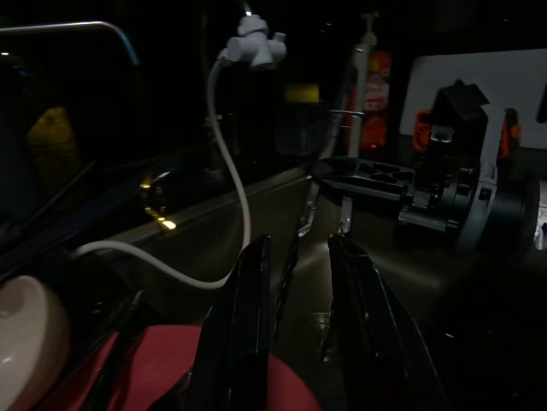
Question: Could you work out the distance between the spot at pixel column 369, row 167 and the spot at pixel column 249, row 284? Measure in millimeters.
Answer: 163 mm

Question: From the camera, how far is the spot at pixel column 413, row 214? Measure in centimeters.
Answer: 20.1 cm

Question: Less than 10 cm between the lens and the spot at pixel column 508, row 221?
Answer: no

